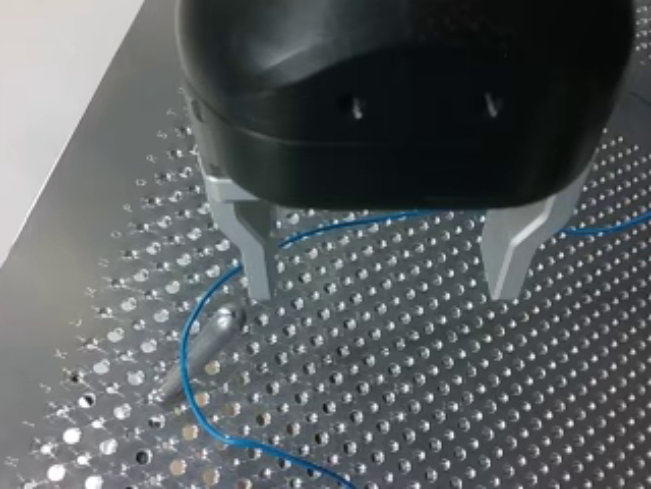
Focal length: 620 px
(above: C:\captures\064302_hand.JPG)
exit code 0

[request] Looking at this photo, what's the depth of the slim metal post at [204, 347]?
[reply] 10.0 inches.
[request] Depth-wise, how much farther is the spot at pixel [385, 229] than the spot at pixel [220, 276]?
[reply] 2.5 inches.
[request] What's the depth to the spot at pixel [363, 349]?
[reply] 16.6 inches.
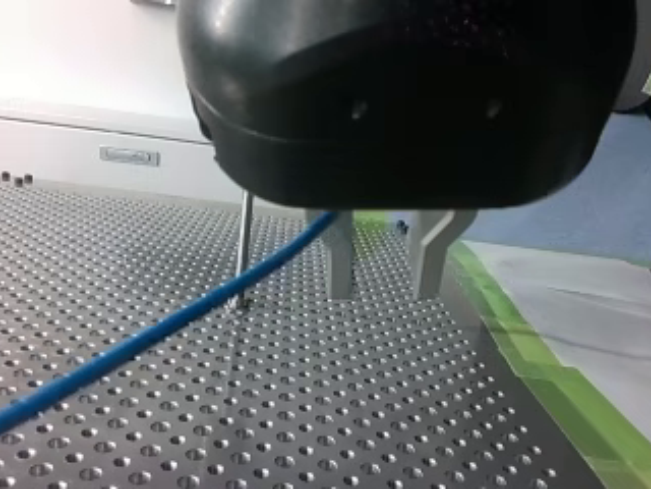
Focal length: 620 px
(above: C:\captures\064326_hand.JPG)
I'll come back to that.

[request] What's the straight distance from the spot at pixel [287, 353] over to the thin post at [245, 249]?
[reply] 3.8 inches.
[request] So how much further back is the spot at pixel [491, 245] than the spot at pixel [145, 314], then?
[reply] 15.1 inches.
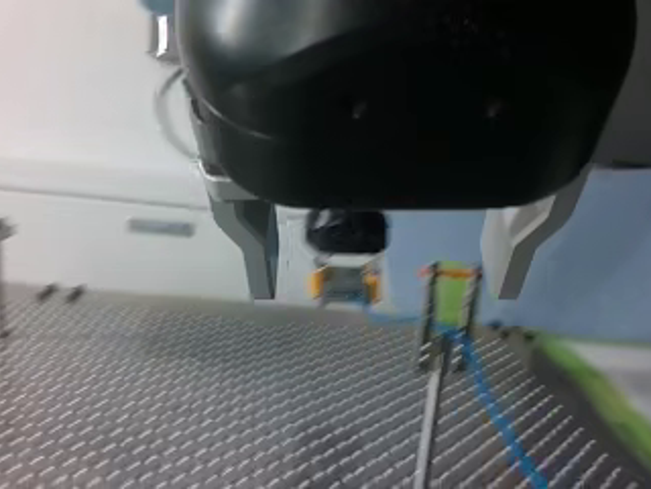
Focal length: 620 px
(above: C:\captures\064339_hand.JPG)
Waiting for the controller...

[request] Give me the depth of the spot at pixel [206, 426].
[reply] 17.9 inches.
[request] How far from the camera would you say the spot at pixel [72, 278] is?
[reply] 45.6 inches.
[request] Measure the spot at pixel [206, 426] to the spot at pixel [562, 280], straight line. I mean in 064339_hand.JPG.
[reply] 28.6 inches.
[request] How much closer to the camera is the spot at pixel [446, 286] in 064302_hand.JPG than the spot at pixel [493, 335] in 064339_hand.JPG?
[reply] 10.4 inches.
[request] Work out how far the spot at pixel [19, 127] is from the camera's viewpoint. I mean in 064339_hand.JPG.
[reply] 53.0 inches.
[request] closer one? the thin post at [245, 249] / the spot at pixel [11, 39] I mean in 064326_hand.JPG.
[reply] The thin post at [245, 249].
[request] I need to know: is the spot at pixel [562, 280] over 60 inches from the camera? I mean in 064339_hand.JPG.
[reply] No.
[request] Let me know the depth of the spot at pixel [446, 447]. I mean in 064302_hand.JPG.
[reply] 16.5 inches.
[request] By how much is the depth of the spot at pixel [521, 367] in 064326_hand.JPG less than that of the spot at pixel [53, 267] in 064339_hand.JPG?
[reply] 28.8 inches.
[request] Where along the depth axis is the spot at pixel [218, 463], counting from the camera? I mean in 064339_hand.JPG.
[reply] 16.2 inches.
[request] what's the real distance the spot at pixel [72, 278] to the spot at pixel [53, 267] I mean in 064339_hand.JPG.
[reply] 1.4 inches.
